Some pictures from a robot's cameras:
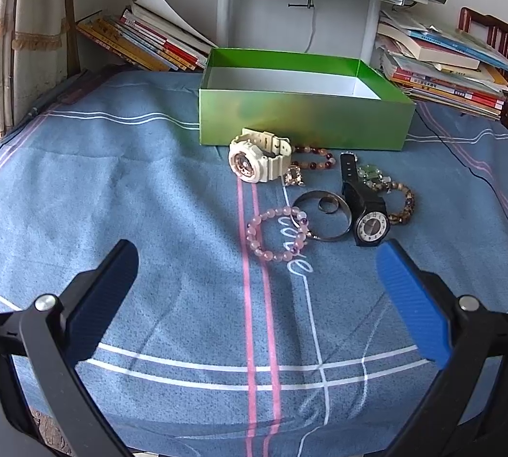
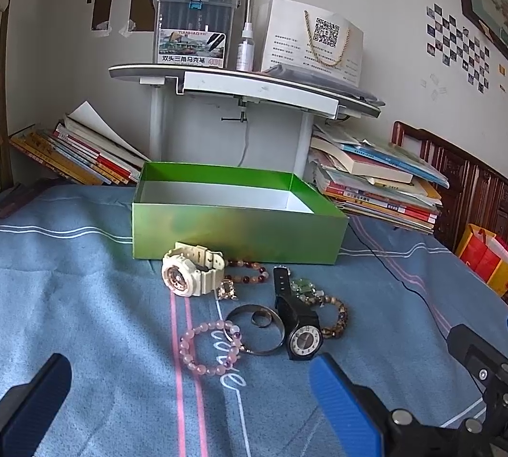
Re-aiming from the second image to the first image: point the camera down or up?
down
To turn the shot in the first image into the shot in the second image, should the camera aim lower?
no
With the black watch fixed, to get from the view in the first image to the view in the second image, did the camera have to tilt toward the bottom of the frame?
no
